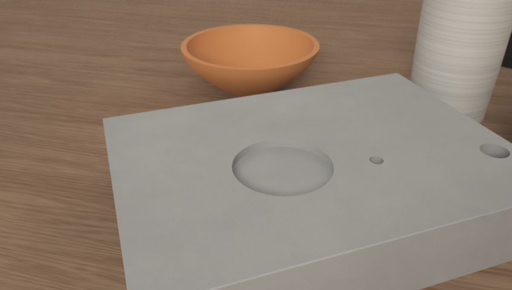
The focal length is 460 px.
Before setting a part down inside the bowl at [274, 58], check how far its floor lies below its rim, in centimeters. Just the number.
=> 3.7
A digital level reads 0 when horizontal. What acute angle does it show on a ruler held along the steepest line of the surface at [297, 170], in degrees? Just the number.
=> 0
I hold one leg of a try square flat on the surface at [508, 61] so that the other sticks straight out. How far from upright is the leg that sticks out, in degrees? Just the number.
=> 79
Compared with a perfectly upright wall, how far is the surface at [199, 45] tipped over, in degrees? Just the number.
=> 28
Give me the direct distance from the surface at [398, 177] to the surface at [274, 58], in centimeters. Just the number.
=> 24.6
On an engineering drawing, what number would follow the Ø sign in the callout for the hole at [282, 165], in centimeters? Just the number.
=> 5.4
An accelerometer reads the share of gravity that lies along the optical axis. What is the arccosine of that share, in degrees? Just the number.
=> 59
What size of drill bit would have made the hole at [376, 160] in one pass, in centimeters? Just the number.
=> 0.8
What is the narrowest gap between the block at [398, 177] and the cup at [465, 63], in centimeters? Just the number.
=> 1.8
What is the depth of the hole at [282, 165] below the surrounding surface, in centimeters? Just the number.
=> 0.5
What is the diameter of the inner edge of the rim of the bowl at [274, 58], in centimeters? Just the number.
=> 11.4
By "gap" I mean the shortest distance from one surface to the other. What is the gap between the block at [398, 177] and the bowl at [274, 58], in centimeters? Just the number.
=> 3.9
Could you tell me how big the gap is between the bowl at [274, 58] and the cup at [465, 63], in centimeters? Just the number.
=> 7.8
